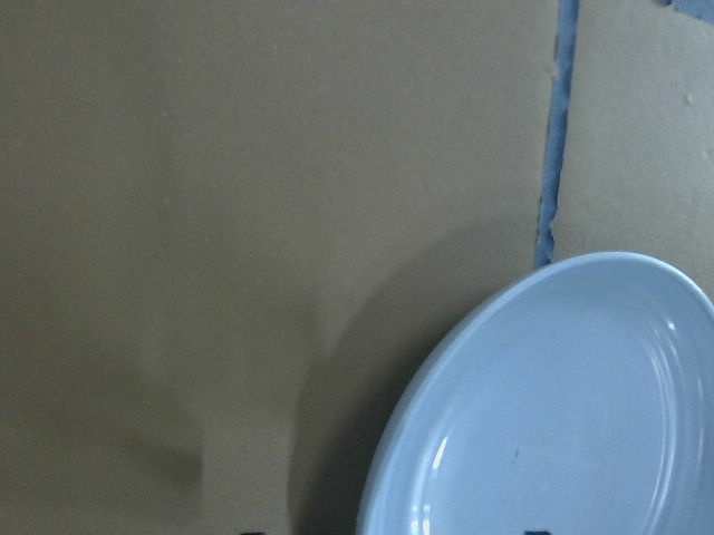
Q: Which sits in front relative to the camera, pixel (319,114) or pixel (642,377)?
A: Pixel (319,114)
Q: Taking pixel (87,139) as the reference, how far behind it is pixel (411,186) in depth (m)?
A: Roughly 0.043 m
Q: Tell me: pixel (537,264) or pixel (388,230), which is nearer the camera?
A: Pixel (388,230)
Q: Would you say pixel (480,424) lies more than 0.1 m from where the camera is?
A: Yes
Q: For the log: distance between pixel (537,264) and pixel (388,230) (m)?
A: Roughly 0.069 m
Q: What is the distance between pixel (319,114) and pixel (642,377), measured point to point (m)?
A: Roughly 0.186 m
